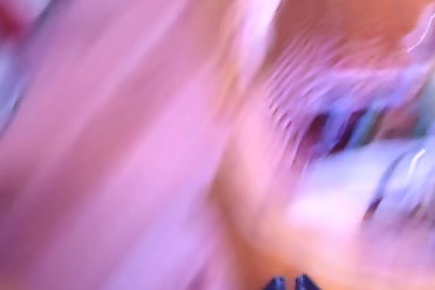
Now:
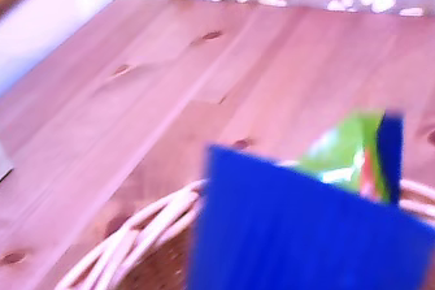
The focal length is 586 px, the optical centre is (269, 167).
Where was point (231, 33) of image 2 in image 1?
out of view
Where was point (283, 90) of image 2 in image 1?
out of view
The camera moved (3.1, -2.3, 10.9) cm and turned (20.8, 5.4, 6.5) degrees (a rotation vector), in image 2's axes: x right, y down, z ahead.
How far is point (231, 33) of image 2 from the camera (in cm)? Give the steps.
Match in image 1: out of view, so can't triangulate
Estimated depth ~ 56.9 cm
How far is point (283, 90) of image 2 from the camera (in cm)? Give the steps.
Match in image 1: out of view, so can't triangulate
Estimated depth ~ 48.4 cm
